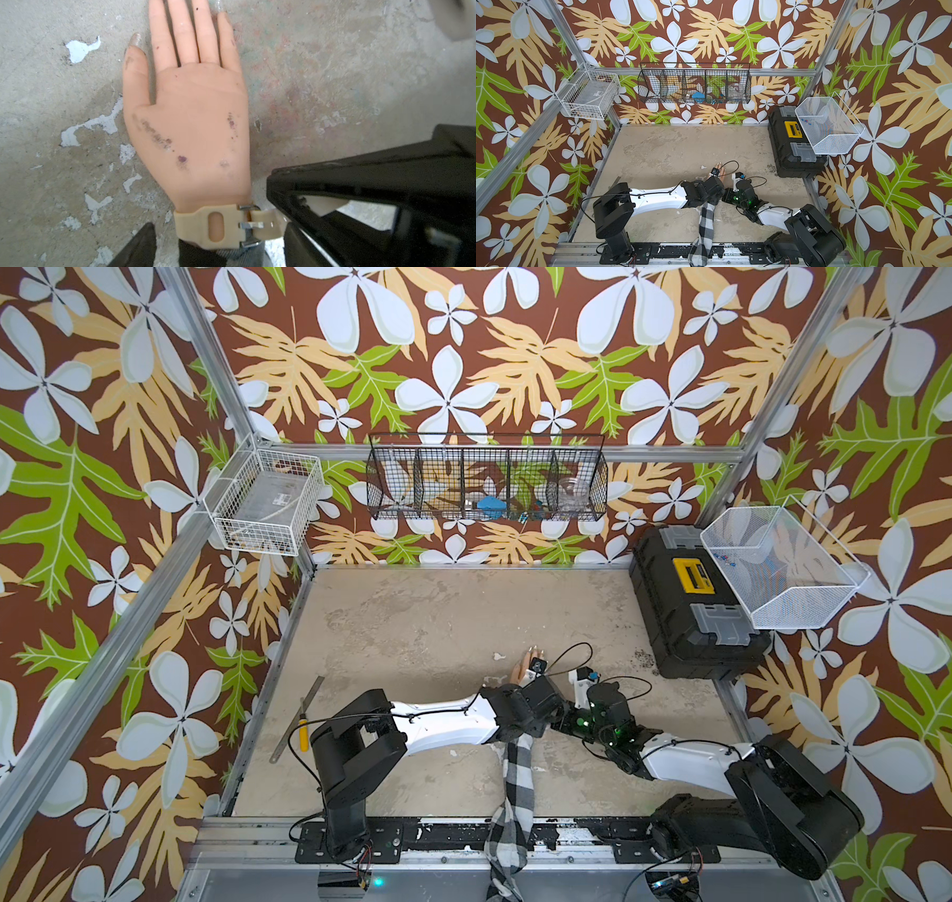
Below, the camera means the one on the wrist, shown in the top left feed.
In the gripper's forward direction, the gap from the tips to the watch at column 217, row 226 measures 8 millimetres.
